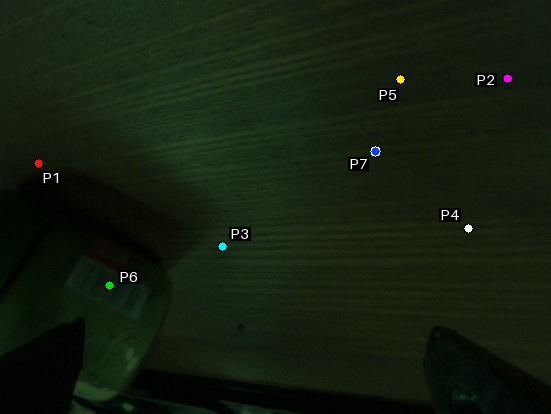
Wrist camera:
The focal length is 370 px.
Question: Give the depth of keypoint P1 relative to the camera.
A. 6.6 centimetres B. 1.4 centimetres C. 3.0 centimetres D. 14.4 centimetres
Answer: D. 14.4 centimetres

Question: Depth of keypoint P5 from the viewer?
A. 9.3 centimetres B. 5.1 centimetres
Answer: A. 9.3 centimetres

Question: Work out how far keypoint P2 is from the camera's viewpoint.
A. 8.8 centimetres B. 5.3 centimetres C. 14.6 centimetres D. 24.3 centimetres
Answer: A. 8.8 centimetres

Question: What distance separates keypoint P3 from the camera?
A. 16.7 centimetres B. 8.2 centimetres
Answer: A. 16.7 centimetres

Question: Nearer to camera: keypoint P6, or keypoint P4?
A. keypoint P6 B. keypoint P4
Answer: B. keypoint P4

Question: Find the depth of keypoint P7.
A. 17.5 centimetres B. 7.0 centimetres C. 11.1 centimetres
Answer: C. 11.1 centimetres

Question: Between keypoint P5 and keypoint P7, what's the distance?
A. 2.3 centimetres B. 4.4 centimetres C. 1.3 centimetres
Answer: A. 2.3 centimetres

